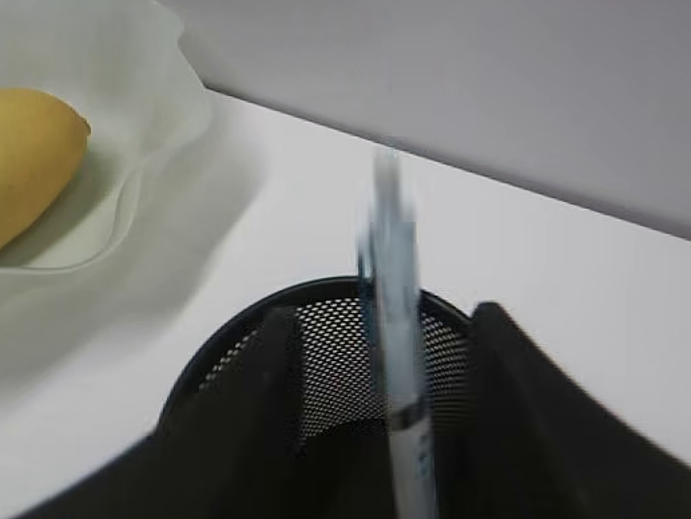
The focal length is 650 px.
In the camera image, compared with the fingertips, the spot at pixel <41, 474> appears lower.
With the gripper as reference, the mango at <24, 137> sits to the left.
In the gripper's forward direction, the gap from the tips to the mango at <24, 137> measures 7 inches.
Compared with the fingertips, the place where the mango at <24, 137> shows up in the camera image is higher.
